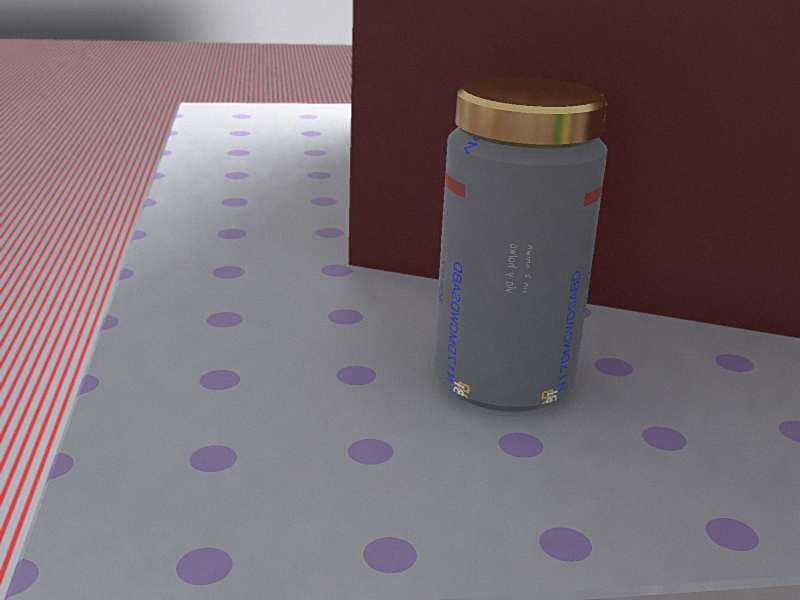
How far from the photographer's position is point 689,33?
0.413 meters

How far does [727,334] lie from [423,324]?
0.491ft

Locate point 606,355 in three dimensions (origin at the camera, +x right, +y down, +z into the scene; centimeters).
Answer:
(9.6, 2.6, 42.7)

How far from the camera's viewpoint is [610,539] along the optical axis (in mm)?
307

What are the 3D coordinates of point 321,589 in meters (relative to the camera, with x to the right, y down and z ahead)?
(-0.024, 0.088, 0.280)

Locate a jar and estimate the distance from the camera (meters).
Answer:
(518,239), 0.340 meters

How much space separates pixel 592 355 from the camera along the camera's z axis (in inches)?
16.78

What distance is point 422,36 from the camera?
450mm

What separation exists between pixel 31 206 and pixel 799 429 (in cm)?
233.3

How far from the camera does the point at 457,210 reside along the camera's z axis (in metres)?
0.351

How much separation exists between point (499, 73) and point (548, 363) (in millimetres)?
158

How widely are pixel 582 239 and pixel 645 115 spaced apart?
0.114m

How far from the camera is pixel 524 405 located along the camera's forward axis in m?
0.370

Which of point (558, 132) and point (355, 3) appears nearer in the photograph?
point (558, 132)

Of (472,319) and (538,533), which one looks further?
(472,319)

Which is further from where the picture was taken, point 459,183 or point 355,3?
point 355,3

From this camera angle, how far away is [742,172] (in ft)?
1.407

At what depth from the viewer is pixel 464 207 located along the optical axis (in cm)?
34.7
